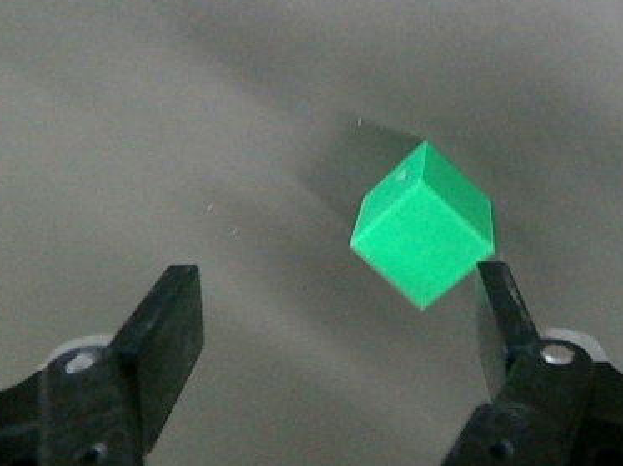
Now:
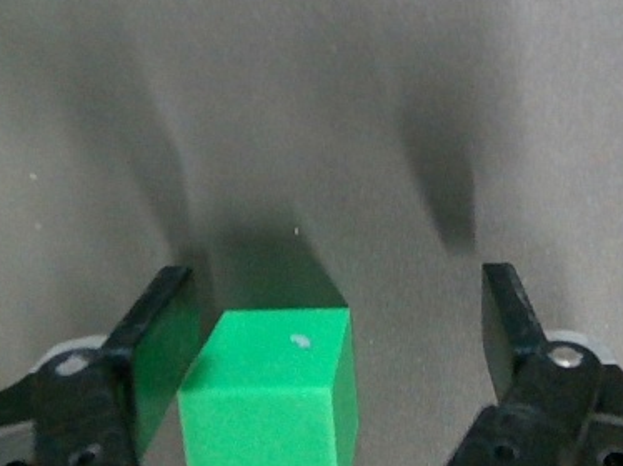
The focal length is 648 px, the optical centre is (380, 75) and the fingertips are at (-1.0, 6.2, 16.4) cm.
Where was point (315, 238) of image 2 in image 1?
[377, 120]
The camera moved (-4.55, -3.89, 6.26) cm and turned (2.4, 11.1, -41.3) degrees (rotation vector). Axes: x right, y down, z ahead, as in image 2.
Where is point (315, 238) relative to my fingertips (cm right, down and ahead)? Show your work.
Match in image 1: (377, 120)
Lens distortion: small
Without the rotation = (377, 120) rotated by (-2.4, -11.1, 41.3) degrees = (221, 89)
Disparity in y = 89 - 238 = -149 px
Pixels from centre = 89 - 75 = 14 px
Depth = (focal length × move down - pixels from centre × move ahead) / disparity = (648 × (-3.89) - 14 × 6.26) / (-149) = (-2520.72 - 87.64) / (-149) = -2608.36 / (-149) = 17.5 cm
Right of the camera = (x - centre x) × depth / focal length = (315 - 380) × 17.5 / 648 = -1.8 cm
Down from the camera = (y - centre y) × depth / focal length = (238 - 75) × 17.5 / 648 = 4.4 cm
Offset = (right, down, depth) - fingertips = (-1.8, 4.4, 17.5) - (-1.0, 6.2, 16.4) = (-0.8, -1.8, 1.1) cm
Between the fingers? maybe
